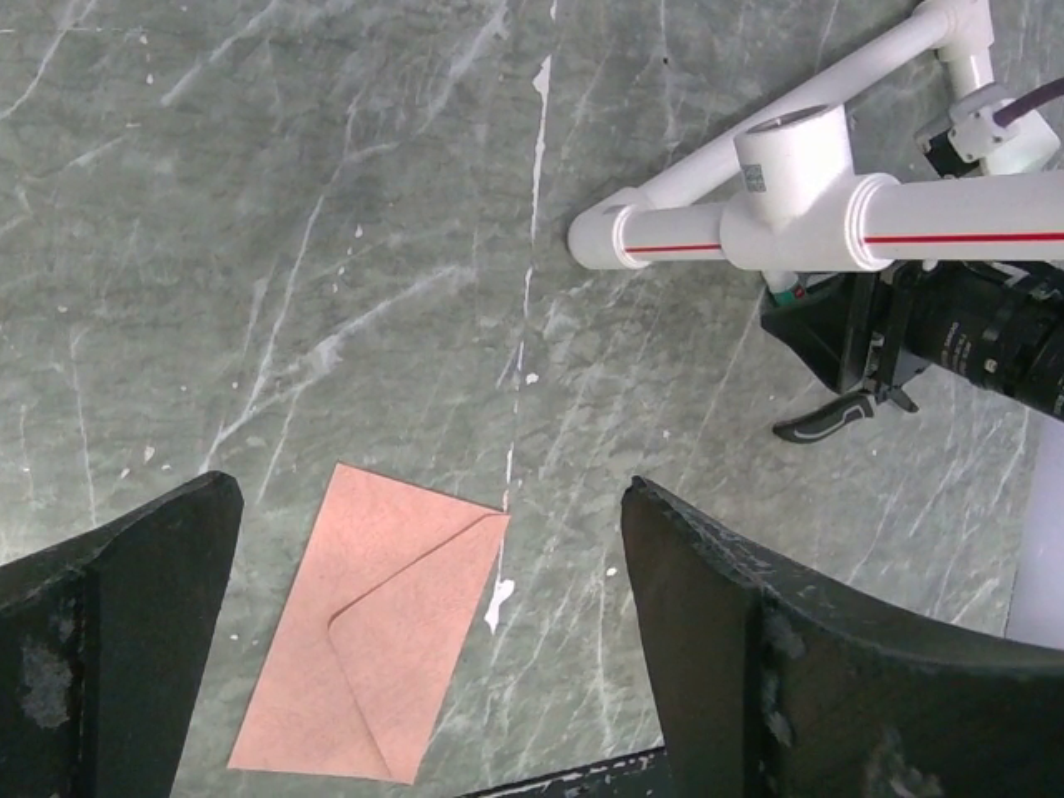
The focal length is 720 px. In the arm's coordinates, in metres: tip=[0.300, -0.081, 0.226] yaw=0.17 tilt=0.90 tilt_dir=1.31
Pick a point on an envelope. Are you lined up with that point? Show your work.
Envelope: pixel (403, 549)
Going straight down, the gripper lands at: (232, 400)
Error right in the image ≈ 0.088 m
Error up in the image ≈ -0.084 m
Image right, in the arm's axes = (cos(yaw), sin(yaw)) = (cos(0.17), sin(0.17)) = (0.986, 0.169)
Image up, in the arm's axes = (-sin(yaw), cos(yaw)) = (-0.169, 0.986)
Move = error right · image right + error up · image up = 0.088 · (0.986, 0.169) + (-0.084) · (-0.169, 0.986) = (0.101, -0.068) m
Target = tip + move = (0.300, -0.081) + (0.101, -0.068) = (0.401, -0.149) m
Distance to move = √(0.101² + (-0.068)²) = 0.122 m
Lined up (within 0.02 m)? 0.122 ≥ 0.02, so no
